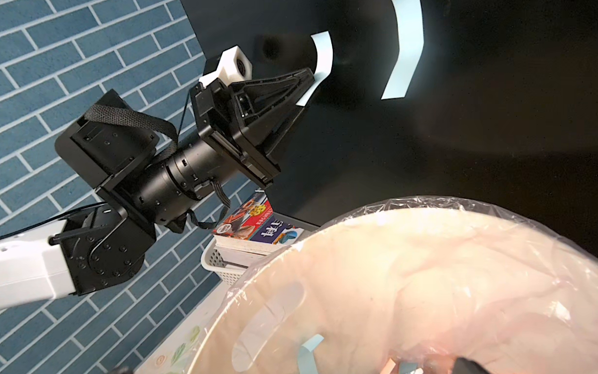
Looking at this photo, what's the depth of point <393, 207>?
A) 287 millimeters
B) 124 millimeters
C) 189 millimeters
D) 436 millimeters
A
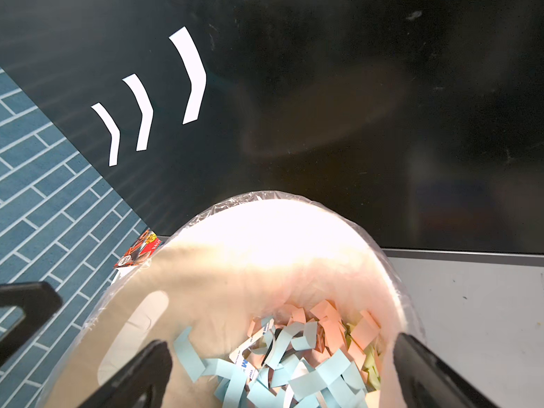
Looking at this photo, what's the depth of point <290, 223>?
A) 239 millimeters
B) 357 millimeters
A
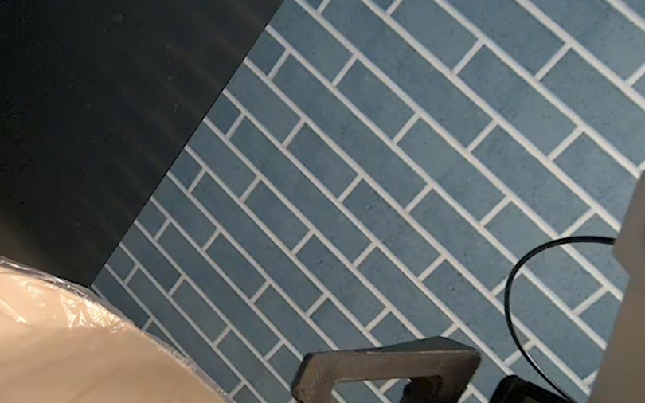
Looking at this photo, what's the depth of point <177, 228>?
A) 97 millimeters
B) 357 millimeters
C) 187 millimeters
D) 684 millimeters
D
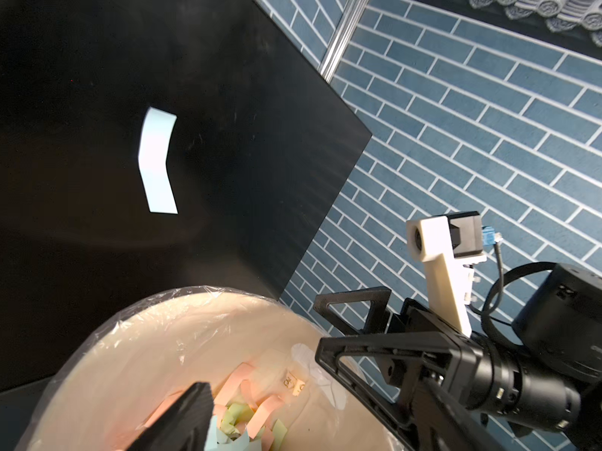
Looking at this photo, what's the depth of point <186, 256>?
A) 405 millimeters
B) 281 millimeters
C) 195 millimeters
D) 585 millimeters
B
